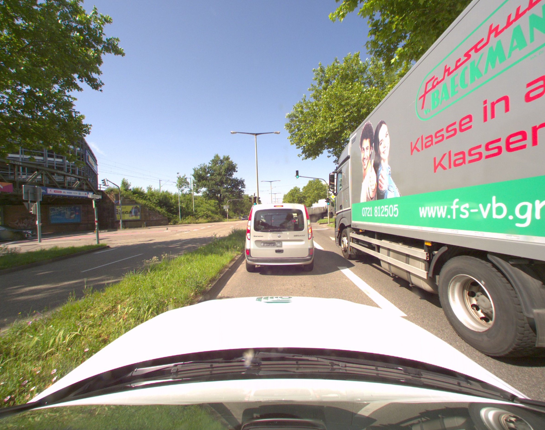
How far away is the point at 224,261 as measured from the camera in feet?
19.0

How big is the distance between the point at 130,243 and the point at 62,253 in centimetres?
587

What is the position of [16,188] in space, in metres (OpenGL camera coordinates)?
(-29.96, 3.10, -25.80)

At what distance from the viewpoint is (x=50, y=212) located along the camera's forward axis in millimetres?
33456

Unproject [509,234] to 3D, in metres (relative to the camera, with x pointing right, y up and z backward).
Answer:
(2.12, -0.17, -2.01)

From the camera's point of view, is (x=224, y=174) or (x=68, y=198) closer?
(x=68, y=198)

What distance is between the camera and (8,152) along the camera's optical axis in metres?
11.5

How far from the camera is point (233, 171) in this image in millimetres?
72624

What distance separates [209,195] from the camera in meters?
73.4

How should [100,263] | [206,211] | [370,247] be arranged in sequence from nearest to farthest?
1. [370,247]
2. [100,263]
3. [206,211]

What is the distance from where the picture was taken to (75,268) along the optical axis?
7.62m

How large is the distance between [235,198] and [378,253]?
6747cm

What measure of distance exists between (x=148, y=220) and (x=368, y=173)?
4350 cm

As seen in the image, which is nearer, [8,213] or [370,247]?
[370,247]

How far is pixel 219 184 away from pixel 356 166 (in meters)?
70.2

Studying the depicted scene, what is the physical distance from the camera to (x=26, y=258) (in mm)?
8865

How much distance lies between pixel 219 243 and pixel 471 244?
8.47 meters

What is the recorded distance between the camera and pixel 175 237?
17951mm

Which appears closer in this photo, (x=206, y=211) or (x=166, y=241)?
(x=166, y=241)

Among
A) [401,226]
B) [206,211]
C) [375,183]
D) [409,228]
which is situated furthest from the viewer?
[206,211]

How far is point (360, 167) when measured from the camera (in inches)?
219

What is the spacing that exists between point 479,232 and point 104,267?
31.0ft

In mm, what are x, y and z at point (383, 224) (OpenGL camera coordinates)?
(2243, -188, -4526)
